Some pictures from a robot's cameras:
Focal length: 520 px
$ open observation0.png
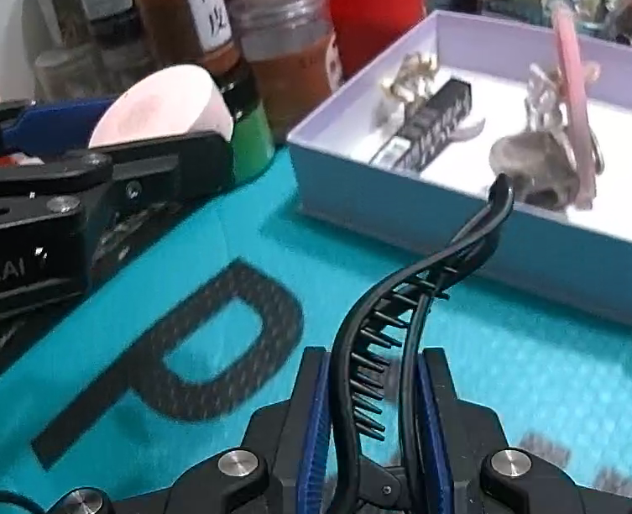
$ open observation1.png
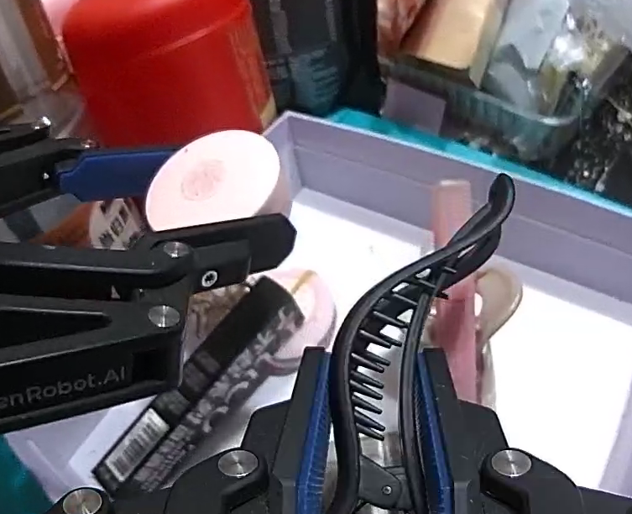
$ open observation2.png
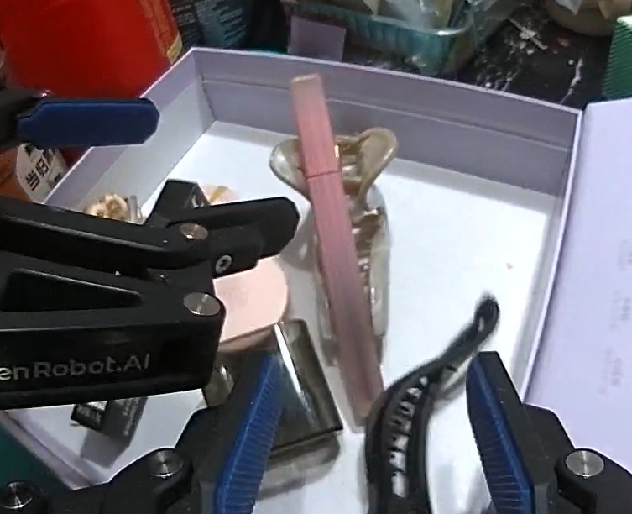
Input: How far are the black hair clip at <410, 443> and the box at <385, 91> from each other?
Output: Straight line: 16.7 centimetres.
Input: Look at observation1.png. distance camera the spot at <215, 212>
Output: It's about 16.1 centimetres away.
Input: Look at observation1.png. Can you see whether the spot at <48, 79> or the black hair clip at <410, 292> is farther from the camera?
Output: It's the spot at <48, 79>.
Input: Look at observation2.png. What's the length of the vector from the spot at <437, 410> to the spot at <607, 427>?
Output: roughly 8.7 centimetres
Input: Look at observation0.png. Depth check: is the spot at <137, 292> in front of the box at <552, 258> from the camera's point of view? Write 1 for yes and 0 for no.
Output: 0
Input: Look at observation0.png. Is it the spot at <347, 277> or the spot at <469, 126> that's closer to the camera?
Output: It looks like the spot at <347, 277> is nearer.
